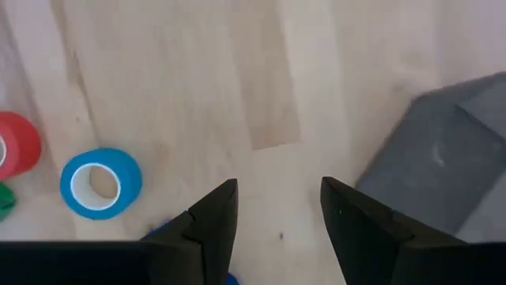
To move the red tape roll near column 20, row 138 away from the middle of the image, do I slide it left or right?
Left.

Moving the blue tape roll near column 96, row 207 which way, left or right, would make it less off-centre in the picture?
Right.

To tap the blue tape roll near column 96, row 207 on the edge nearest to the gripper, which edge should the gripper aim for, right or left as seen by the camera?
Right.

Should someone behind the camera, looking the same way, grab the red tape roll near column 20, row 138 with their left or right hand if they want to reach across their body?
Right.

